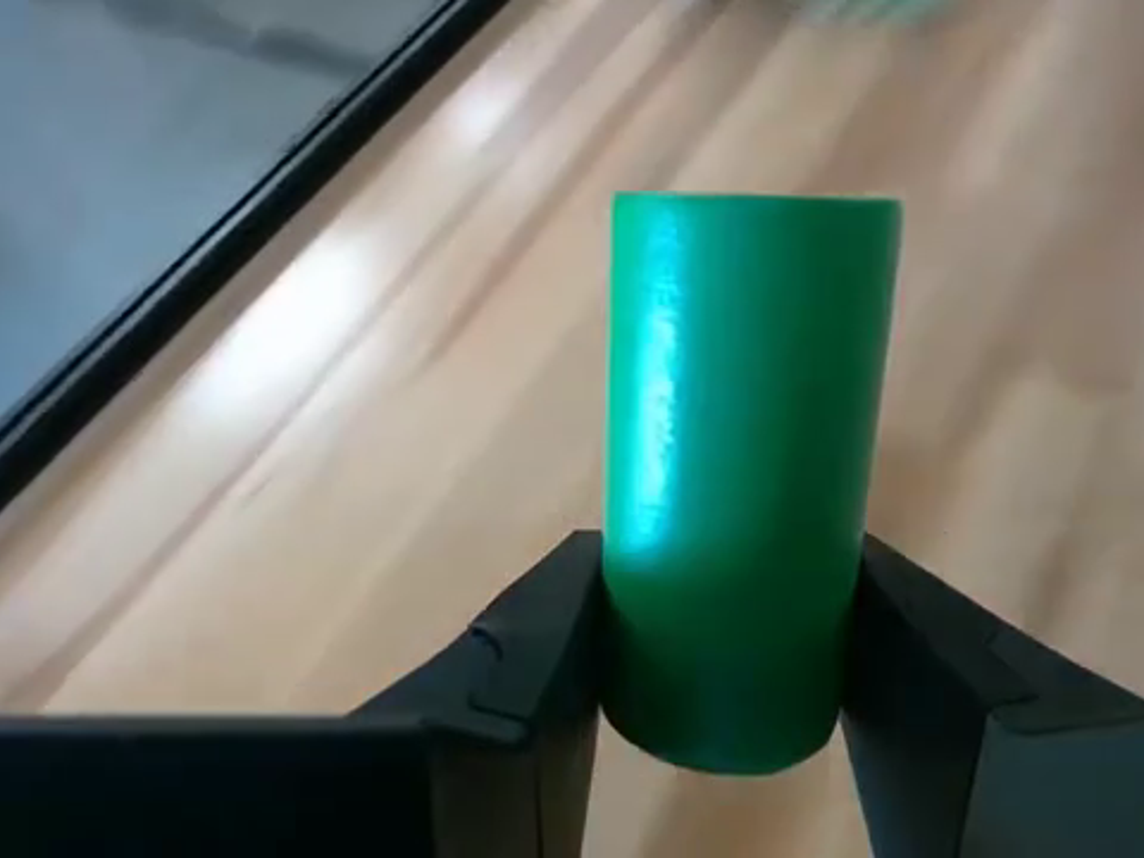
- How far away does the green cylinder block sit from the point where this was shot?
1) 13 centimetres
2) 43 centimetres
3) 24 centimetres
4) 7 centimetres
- 4
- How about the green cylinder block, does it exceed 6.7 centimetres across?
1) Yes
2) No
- 2
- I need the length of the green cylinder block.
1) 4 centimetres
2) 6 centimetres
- 2
